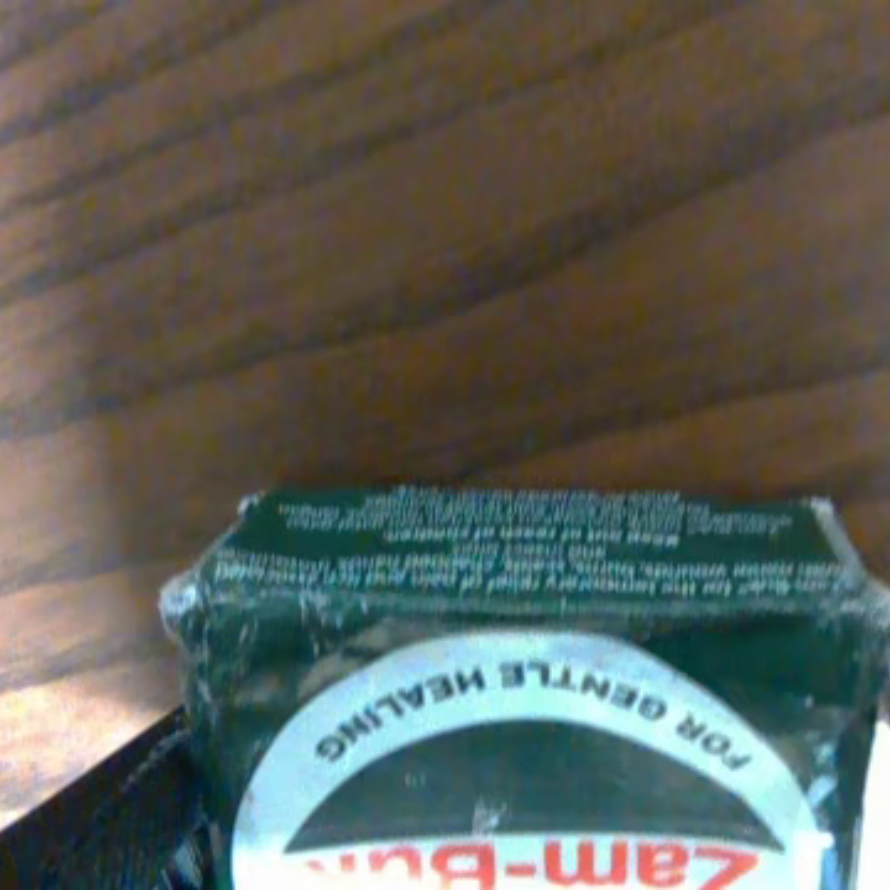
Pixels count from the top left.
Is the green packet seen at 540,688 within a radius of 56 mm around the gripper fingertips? Yes.
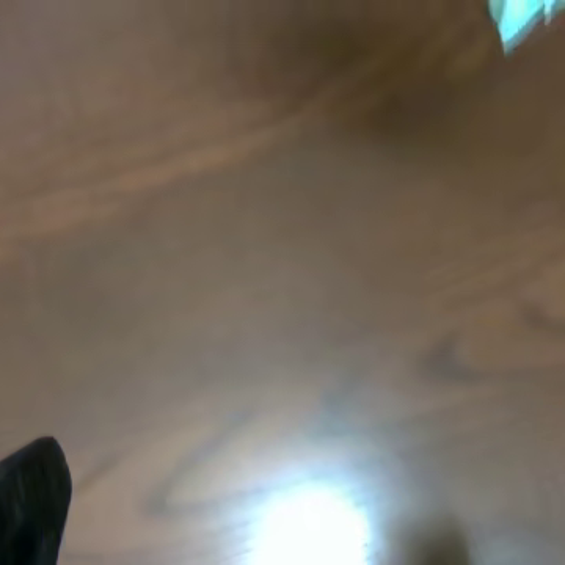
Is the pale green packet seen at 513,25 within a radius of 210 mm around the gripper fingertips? No.
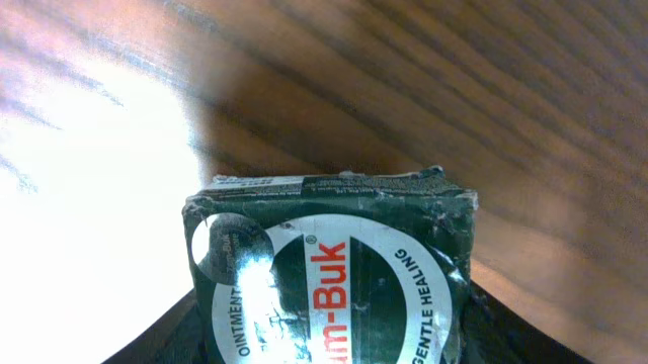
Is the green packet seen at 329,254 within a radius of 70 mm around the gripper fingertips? Yes.
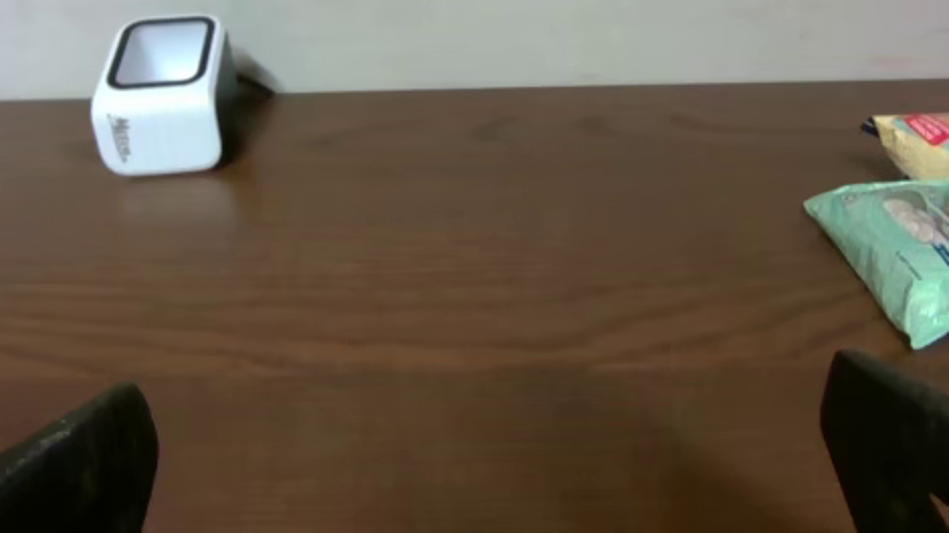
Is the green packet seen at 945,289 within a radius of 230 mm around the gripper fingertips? No.
